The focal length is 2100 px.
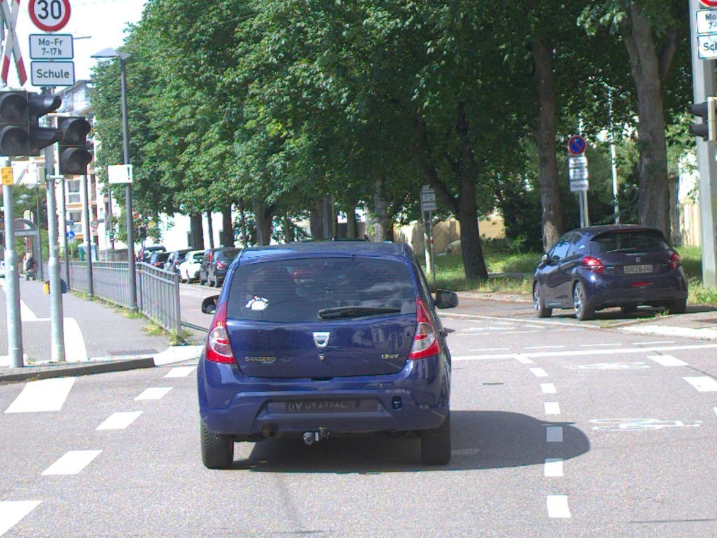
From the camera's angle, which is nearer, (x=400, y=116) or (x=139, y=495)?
(x=139, y=495)

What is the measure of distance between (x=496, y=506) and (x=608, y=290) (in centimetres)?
2013

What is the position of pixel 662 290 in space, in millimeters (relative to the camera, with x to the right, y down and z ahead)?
(4664, 331, 32163)

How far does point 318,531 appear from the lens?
36.8 feet

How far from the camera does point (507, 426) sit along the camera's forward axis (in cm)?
1659

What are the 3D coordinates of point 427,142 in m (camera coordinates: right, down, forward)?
(1.85, -3.39, 56.69)

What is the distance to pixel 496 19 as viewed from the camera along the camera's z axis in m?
42.4

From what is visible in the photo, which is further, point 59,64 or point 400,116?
point 400,116

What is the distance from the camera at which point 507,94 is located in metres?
48.6

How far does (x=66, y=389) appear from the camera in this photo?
21.7m

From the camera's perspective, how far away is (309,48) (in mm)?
47494

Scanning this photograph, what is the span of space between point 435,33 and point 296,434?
1366 inches

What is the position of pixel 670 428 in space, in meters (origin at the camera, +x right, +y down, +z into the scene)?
(2.42, 1.23, 16.33)

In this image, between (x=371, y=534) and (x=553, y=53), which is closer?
(x=371, y=534)

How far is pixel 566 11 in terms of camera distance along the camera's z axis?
42801 millimetres

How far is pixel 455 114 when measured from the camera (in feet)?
162

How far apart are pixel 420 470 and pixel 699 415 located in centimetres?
402

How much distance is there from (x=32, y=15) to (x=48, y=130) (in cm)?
144

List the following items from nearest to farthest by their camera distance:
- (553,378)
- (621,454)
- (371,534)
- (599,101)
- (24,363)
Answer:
(371,534) → (621,454) → (553,378) → (24,363) → (599,101)

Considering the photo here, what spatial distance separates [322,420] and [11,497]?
81.6 inches

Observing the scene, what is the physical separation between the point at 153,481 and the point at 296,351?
125 cm

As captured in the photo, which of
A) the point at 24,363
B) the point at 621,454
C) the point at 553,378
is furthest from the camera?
the point at 24,363

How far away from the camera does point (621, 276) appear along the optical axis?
3205cm
